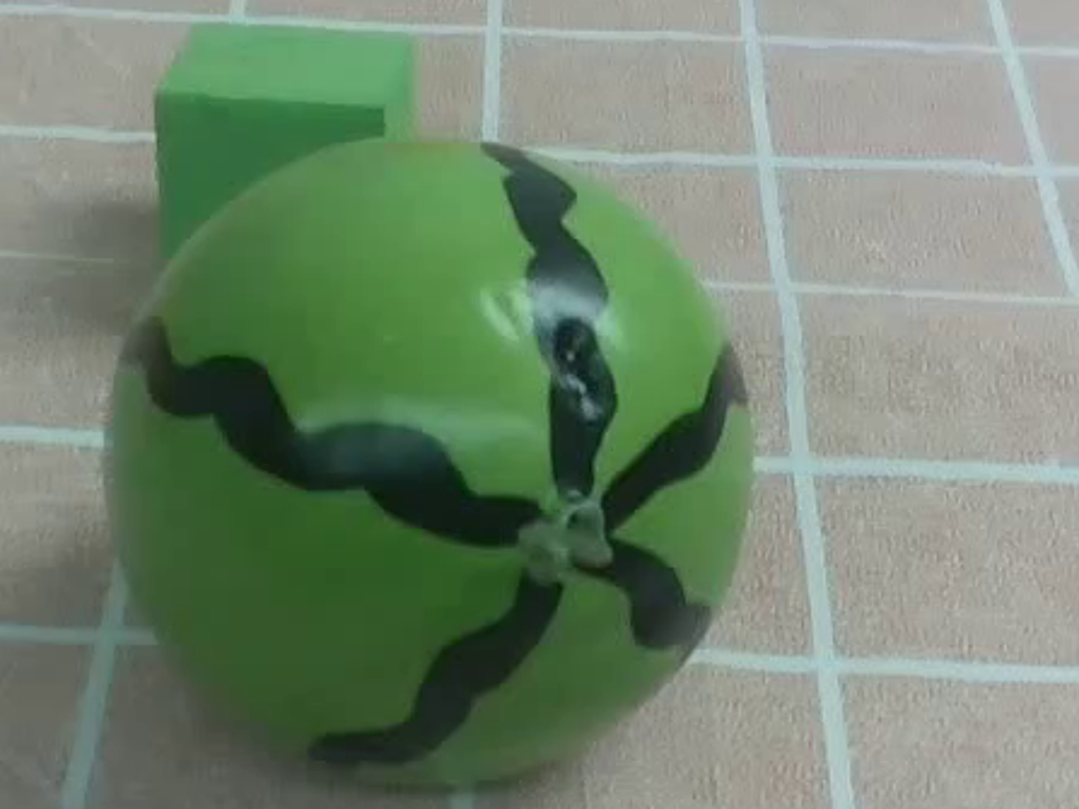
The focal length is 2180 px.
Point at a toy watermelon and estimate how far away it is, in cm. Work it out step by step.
Pixel: (433, 402)
Edge pixels: (137, 323), (724, 597)
Size in the image = √((724 − 137)² + (597 − 323)²) = 648 px
Physical size ≈ 7.4 cm
Distance from the camera = focal length × physical size / size in the image = 2180 × 7.4 / 648 = 24.9 cm
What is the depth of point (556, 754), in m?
0.26
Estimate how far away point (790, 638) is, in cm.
30.1
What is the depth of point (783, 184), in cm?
37.9
